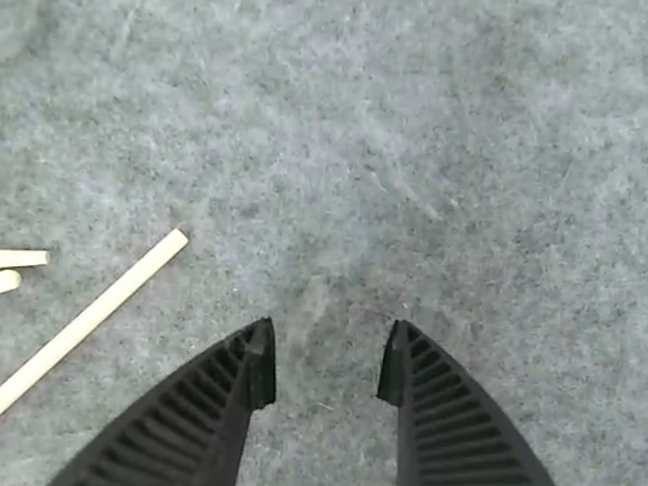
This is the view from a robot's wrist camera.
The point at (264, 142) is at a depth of seventeen centimetres.
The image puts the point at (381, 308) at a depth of seventeen centimetres.
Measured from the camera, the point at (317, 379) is sixteen centimetres away.
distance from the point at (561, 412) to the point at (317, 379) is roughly eight centimetres
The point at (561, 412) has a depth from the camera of seventeen centimetres.
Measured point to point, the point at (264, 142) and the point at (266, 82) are two centimetres apart.
